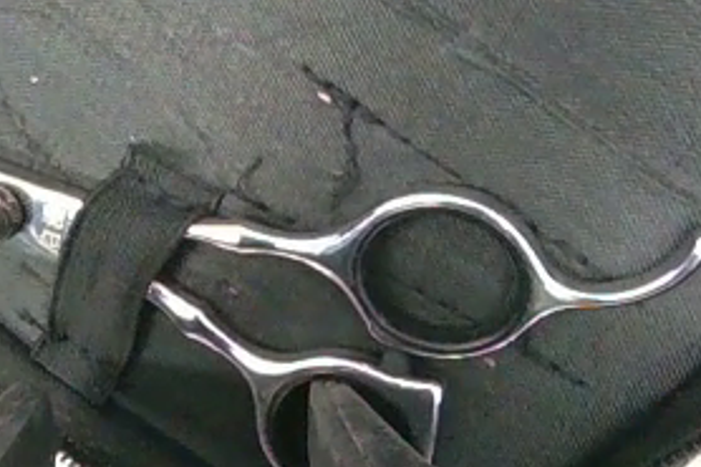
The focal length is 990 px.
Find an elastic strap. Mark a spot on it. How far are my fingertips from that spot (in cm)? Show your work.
Where the fingertips would meet: pixel (178, 406), depth ≈ 14.9 cm
Elastic strap: pixel (107, 271), depth ≈ 15.3 cm
Forward = object depth - fingertip depth = 15.3 - 14.9 = 0.4 cm
Right of the fingertips ≈ -1.1 cm
Down from the fingertips ≈ -2.0 cm
Straight-line distance = sqrt(forward^2 + right^2 + down^2) = sqrt(0.4^2 + (-1.1)^2 + (-2.0)^2) = 2.3 cm
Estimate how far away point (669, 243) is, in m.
0.124
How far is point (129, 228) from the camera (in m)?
0.150
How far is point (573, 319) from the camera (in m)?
0.131
